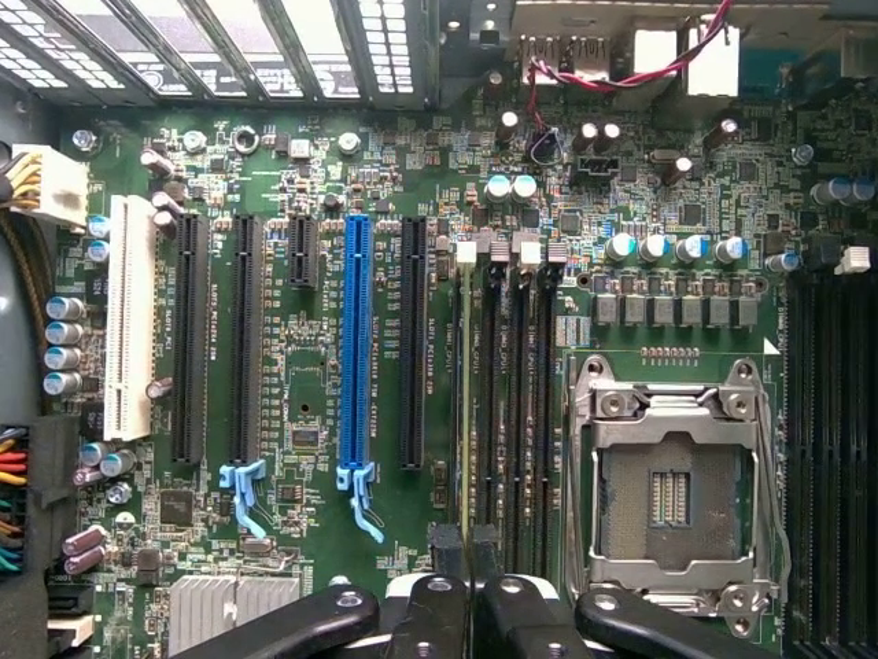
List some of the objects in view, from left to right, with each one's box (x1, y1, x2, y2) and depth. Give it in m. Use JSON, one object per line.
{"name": "white power connector", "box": [12, 144, 88, 229], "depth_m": 0.190}
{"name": "green computer motherboard", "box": [55, 99, 874, 659], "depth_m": 0.194}
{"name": "silver heatsink", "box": [169, 575, 300, 656], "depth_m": 0.192}

